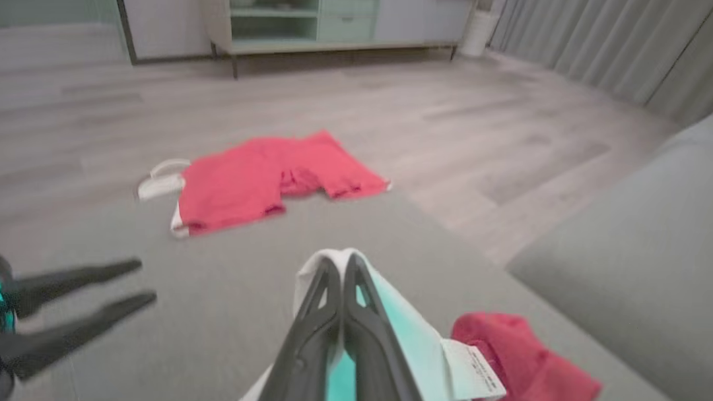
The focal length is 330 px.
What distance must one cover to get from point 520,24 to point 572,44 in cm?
57.4

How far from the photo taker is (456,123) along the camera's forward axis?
191.8 cm

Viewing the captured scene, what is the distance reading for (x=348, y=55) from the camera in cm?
272.6

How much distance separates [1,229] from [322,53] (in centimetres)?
232.9

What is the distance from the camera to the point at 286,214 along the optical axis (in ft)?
1.530

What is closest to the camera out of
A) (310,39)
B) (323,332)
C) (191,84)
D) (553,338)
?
(323,332)

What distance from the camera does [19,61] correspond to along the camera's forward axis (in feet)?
5.794

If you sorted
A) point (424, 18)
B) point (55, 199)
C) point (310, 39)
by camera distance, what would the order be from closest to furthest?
point (55, 199) → point (310, 39) → point (424, 18)

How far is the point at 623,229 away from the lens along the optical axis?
619 millimetres

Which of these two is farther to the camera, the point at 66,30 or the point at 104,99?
the point at 66,30

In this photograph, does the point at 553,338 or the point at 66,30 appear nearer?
the point at 553,338

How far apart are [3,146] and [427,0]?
8.426ft

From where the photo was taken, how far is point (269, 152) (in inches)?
24.39

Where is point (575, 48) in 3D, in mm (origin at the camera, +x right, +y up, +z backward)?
(2065, 1431, -3309)

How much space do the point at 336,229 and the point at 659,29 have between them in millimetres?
3698

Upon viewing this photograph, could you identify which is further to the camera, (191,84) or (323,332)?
(191,84)

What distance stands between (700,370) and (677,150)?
3.278ft

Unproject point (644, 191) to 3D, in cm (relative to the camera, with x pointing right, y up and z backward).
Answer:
(66.4, 2.0, -77.6)

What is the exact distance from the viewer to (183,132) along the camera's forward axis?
138.3cm

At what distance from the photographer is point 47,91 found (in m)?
1.515

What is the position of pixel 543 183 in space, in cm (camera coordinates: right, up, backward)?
(82.5, 7.1, -150.0)

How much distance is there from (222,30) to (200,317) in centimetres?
192.4

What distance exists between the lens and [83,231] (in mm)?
413
